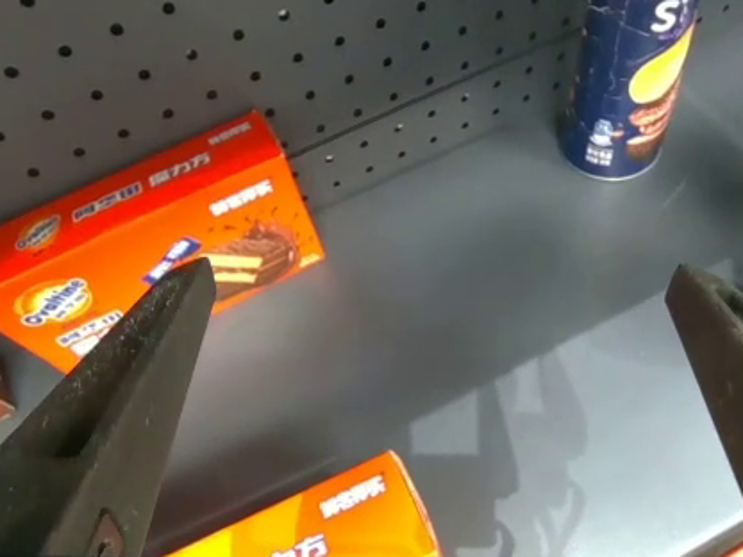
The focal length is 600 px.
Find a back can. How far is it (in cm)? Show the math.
Position in the image: (627, 75)
Opposite edges: (577, 67), (677, 89)
Apparent size = √((677 − 577)² + (89 − 67)²) = 102 px
Real size ≈ 5.6 cm
Distance = focal length × real size ÷ apparent size = 600 × 5.6 ÷ 102 = 32.9 cm
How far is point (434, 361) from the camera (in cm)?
34.4
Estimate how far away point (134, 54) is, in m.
0.275
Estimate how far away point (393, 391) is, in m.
0.337
